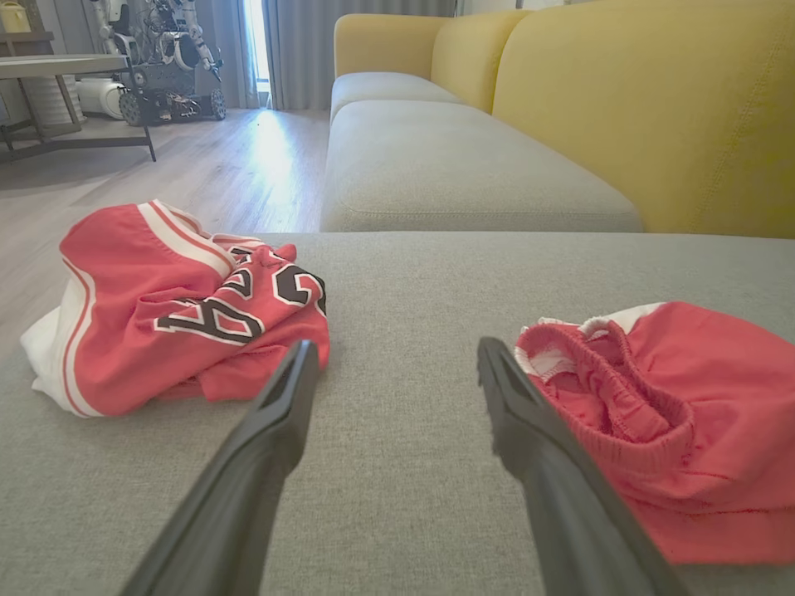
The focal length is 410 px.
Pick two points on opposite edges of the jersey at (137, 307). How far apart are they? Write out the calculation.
Physical size ~ 20.9 cm
Edges: (36, 320), (324, 284)
Size in the image = sqrt((324 - 36)**2 + (320 - 284)**2) = 290 px
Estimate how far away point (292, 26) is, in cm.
312.4
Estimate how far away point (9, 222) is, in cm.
135.0
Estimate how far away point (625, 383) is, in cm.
22.1
